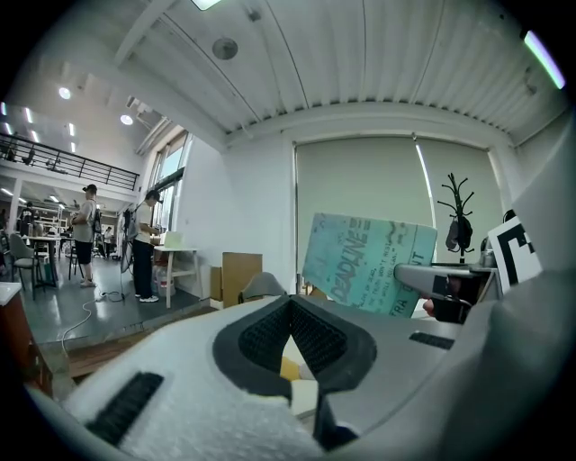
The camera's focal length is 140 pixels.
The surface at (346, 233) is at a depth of 22.7 centimetres.
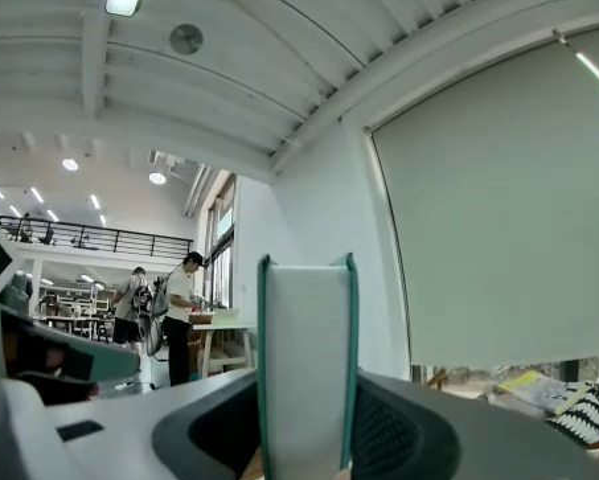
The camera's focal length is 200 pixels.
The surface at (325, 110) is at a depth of 167.2 centimetres.
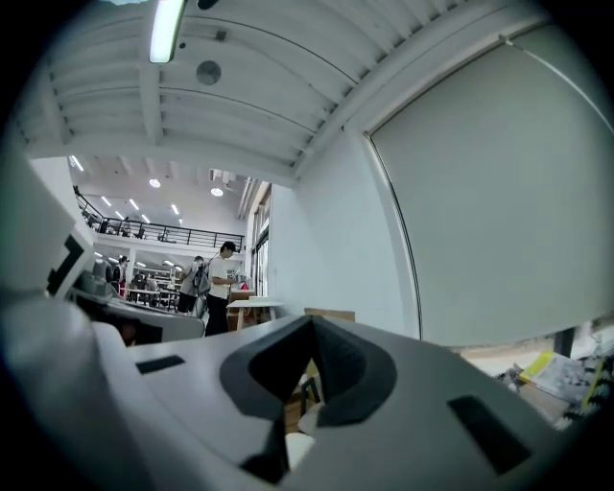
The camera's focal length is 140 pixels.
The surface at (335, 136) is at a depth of 135.3 centimetres.
